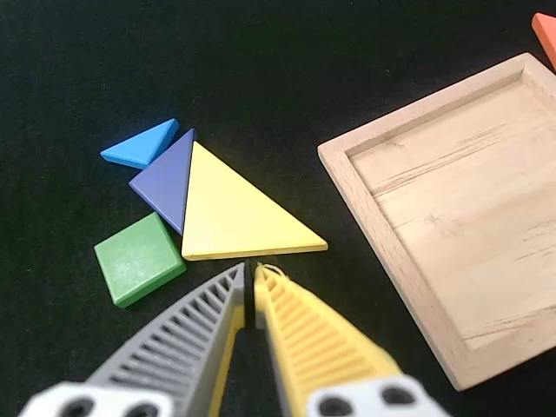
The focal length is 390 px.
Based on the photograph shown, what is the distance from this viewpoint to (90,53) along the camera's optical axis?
273 millimetres

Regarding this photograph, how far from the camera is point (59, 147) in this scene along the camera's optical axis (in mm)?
236

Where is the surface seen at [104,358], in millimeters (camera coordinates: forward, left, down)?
(171, 75, 65)

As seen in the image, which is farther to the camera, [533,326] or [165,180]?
[165,180]

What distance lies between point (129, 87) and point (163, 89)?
2.4cm

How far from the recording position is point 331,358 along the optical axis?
0.090 m

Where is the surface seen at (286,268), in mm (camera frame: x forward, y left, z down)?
(173, -4, 26)

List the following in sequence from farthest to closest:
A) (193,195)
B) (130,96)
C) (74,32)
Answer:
(74,32) → (130,96) → (193,195)

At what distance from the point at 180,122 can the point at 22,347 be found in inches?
5.38

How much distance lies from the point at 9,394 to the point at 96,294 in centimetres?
5.6

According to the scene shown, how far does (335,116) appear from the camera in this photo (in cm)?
20.5

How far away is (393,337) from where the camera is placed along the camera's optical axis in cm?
15.2

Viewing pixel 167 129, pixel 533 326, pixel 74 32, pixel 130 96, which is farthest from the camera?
pixel 74 32

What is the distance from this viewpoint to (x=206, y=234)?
18.0 cm

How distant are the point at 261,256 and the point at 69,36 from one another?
234mm

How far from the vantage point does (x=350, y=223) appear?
0.578 ft

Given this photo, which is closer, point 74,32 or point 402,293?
point 402,293

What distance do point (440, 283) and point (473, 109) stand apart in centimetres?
8.8

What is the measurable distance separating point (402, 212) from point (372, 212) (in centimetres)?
1.4

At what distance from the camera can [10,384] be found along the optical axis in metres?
0.174

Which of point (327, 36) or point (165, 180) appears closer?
point (165, 180)

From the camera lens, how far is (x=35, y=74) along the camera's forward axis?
27.4 centimetres

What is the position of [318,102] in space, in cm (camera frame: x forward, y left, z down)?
(21.1, -2.2, -5.7)
